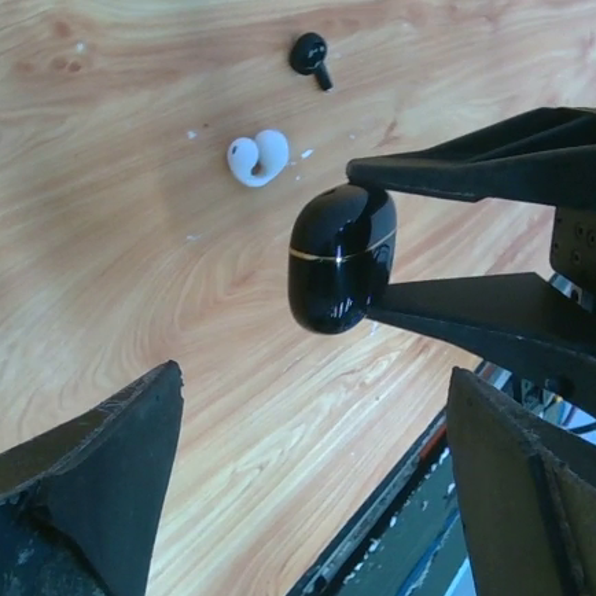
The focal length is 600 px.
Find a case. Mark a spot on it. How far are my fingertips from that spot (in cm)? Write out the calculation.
Where the fingertips would meet: pixel (312, 377), depth ~ 14.9 cm
Case: pixel (341, 257), depth ~ 17.3 cm
Forward = object depth - fingertip depth = 17.3 - 14.9 = 2.4 cm
Right of the fingertips ~ 0.8 cm
Down from the fingertips ~ -3.2 cm
Straight-line distance = sqrt(forward**2 + right**2 + down**2) = sqrt(2.4**2 + 0.8**2 + (-3.2)**2) = 4.1 cm
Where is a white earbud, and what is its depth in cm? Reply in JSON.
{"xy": [257, 155], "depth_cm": 24.7}
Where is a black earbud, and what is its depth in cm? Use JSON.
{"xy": [309, 52], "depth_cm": 26.6}
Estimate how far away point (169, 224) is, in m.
0.229
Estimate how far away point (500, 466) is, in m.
0.105
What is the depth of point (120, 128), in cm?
20.8
